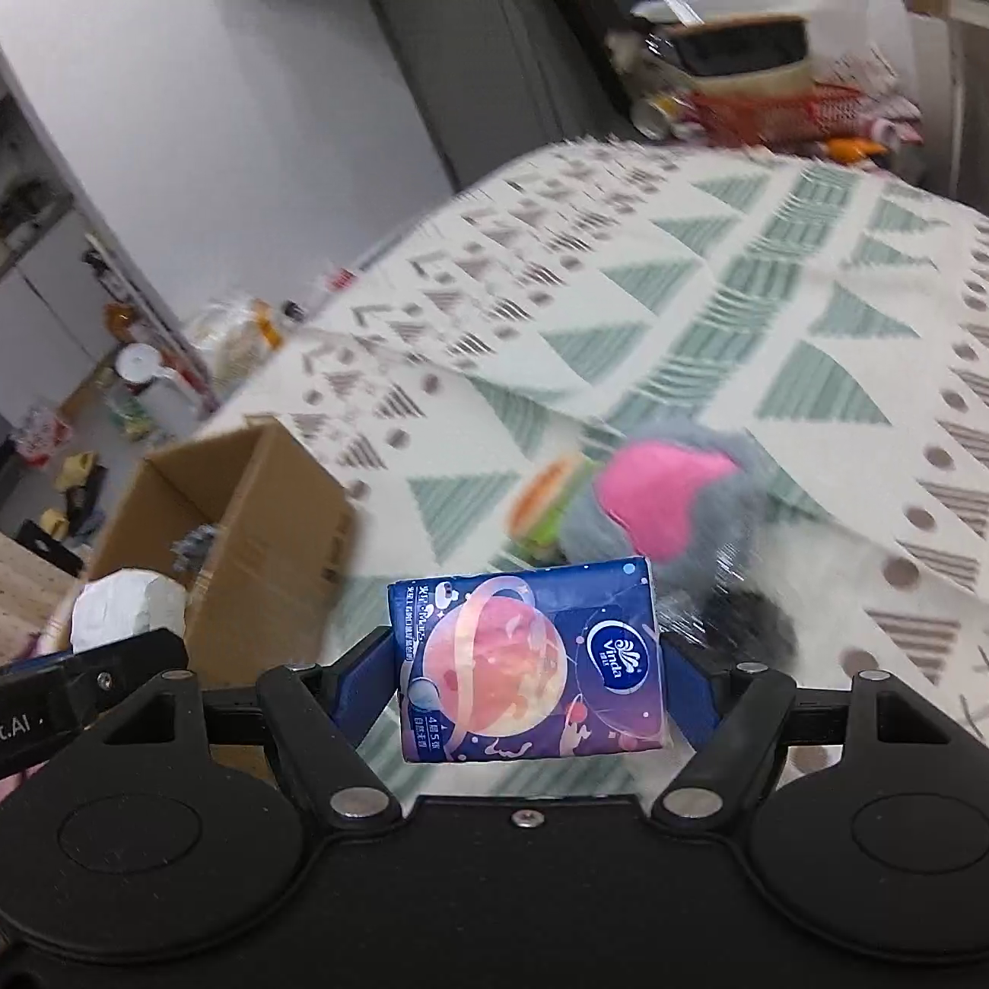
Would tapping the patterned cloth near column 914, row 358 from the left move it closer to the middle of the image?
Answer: No
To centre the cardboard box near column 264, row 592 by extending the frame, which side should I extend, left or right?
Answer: Left
